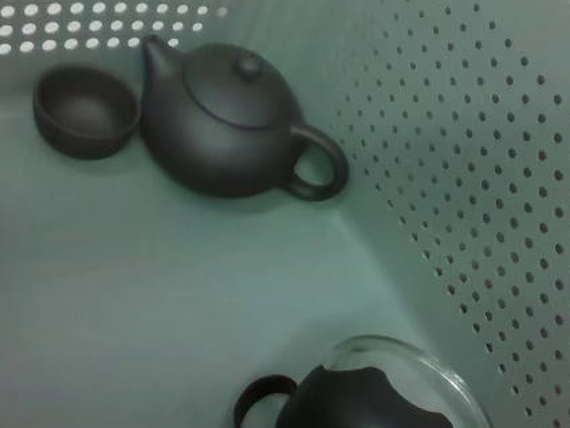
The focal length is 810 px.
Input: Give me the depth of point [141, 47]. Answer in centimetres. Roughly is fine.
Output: 38cm
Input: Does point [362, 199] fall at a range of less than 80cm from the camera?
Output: Yes
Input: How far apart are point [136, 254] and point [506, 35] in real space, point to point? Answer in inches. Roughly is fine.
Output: 7in
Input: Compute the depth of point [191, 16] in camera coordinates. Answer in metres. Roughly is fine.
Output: 0.38m
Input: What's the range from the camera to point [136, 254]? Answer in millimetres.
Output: 360mm
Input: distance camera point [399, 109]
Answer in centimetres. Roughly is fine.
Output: 36cm
